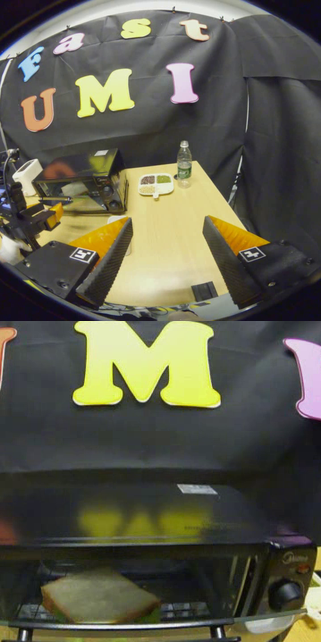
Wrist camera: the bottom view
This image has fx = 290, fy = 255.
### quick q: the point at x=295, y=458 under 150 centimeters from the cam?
Yes.

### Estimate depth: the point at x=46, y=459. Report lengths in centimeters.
61.5 centimeters.

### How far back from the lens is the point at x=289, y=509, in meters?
0.745 meters.

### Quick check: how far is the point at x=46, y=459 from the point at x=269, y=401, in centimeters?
58.1 centimeters.

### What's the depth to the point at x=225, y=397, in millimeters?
678 millimeters.

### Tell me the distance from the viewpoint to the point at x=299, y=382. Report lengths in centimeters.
70.6 centimeters.

